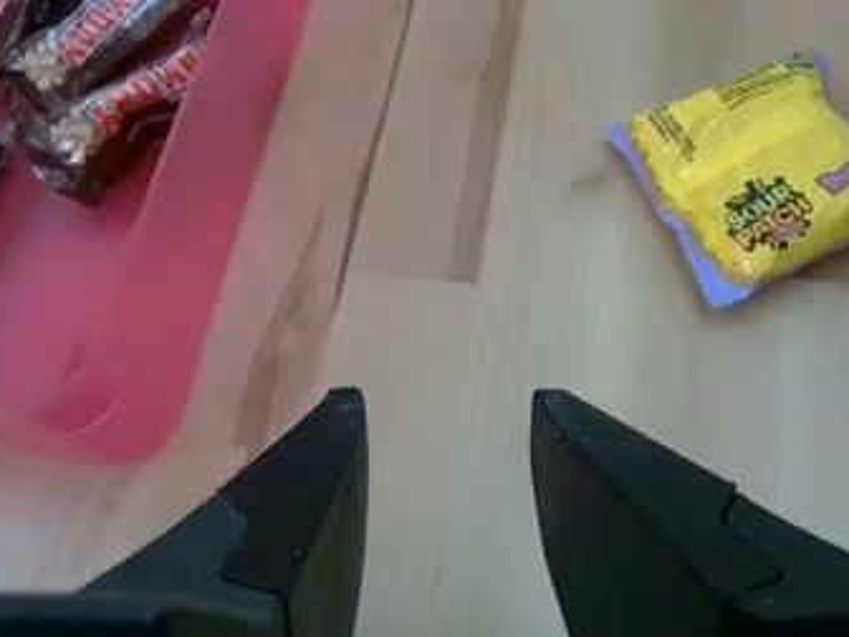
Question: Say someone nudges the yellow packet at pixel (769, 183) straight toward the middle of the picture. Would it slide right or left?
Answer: Left.

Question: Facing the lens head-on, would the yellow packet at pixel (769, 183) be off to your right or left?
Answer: Left.

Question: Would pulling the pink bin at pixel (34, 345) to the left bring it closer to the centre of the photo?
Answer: No.

